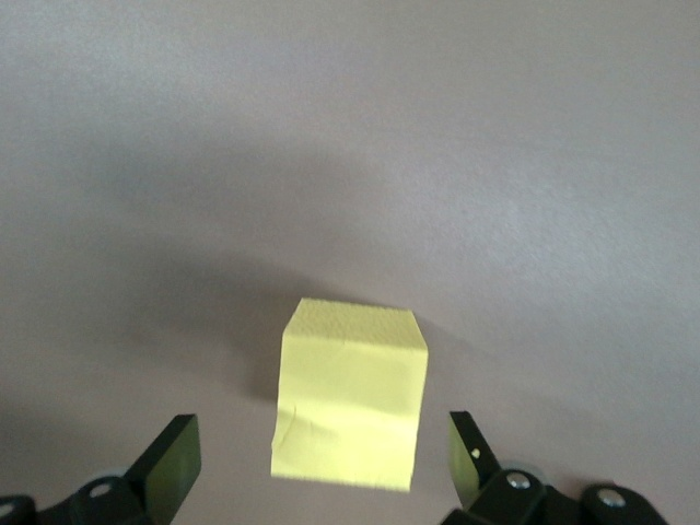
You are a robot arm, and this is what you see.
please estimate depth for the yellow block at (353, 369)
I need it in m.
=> ~0.176 m
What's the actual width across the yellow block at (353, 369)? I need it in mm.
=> ~60 mm
